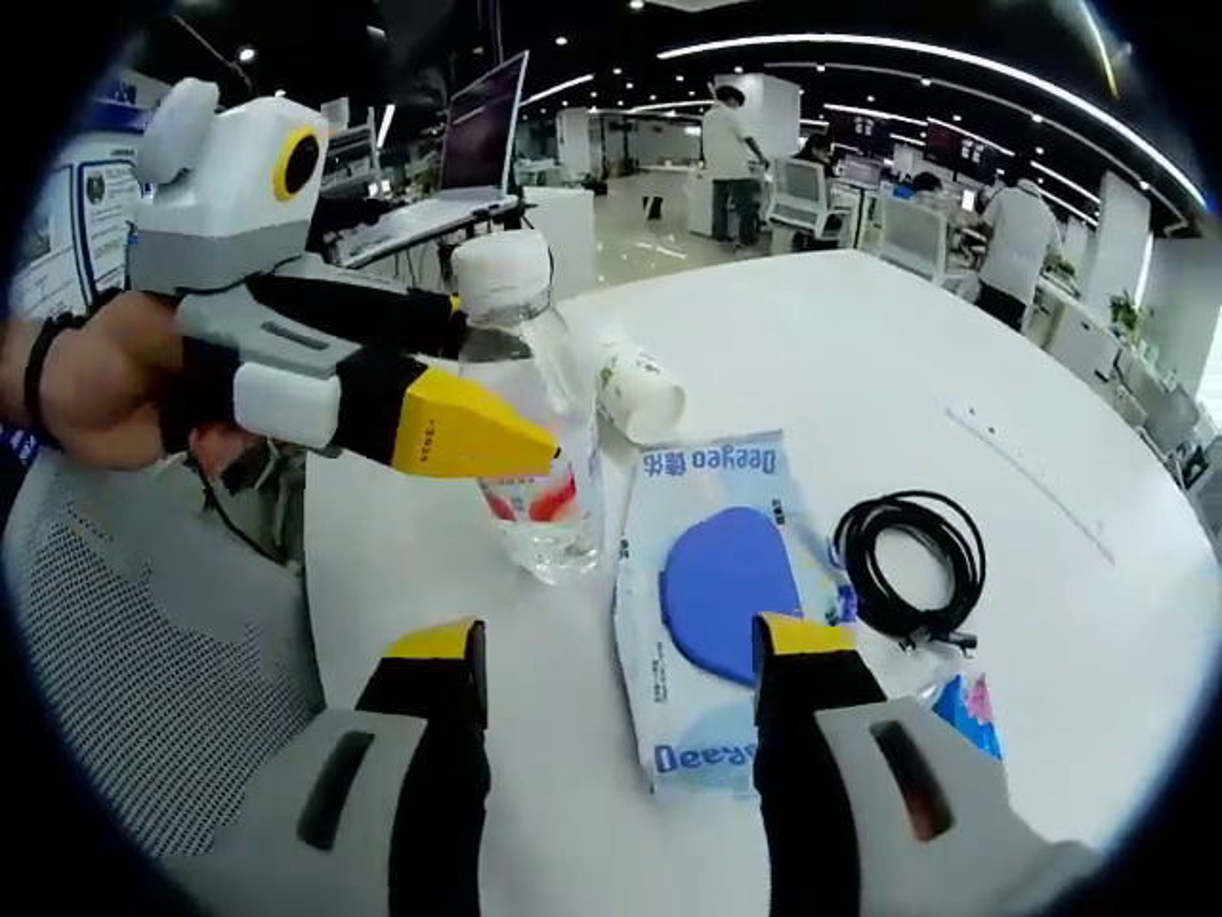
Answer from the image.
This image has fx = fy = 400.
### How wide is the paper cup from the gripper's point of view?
5 centimetres

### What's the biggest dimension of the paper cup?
7 centimetres

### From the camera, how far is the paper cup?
27 centimetres

